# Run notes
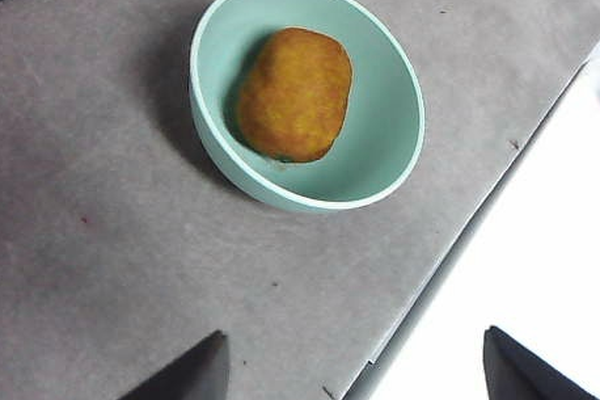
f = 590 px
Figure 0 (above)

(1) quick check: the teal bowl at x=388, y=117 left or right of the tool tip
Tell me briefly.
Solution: right
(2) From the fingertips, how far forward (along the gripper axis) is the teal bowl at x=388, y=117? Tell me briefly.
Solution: Still 213 mm.
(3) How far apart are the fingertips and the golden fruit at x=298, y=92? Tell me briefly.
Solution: 185 mm, roughly.
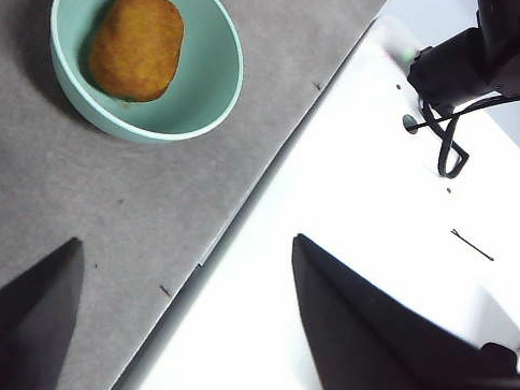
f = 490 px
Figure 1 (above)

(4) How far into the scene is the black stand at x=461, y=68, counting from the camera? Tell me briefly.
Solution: Maybe 416 mm.
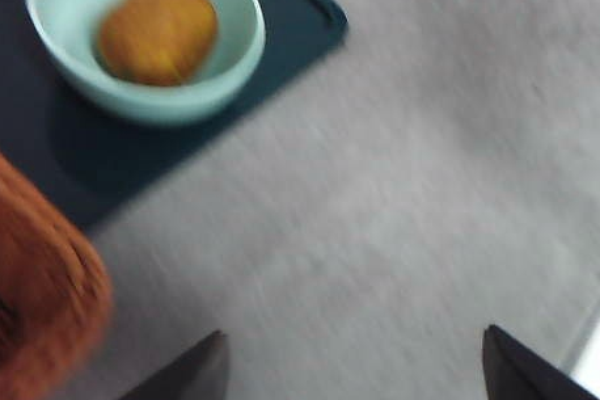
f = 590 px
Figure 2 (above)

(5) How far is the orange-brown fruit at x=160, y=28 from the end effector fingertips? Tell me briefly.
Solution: Around 271 mm, I'd say.
